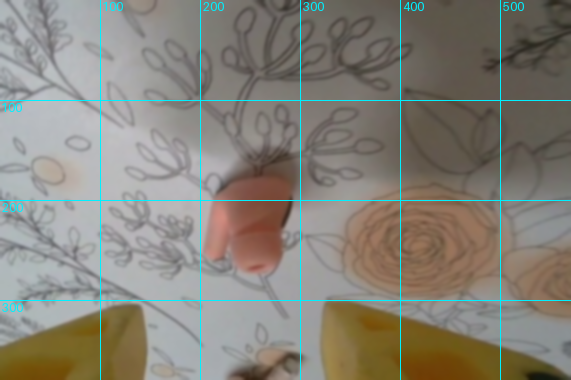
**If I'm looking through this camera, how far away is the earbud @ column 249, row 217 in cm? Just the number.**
10.7

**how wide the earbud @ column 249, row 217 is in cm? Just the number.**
1.8

